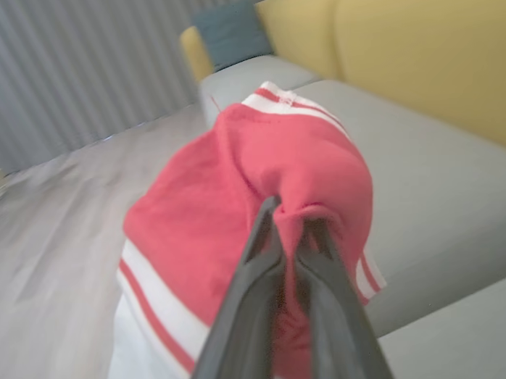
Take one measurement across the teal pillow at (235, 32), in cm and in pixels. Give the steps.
Physical span ≈ 41.9 cm
Edge pixels: (205, 45), (260, 23)
Apparent span = √((260 − 205)² + (45 − 23)²) = 59 px
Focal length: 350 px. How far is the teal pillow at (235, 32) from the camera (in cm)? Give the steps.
Distance = focal length × physical span ÷ apparent span = 350 × 41.9 ÷ 59 = 248.6 cm
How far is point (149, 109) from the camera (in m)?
3.412
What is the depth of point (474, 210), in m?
0.571
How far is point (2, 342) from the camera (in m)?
1.200
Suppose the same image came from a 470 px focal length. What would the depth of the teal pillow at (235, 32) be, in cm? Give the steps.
Distance = focal length × physical span ÷ apparent span = 470 × 41.9 ÷ 59 = 333.8 cm
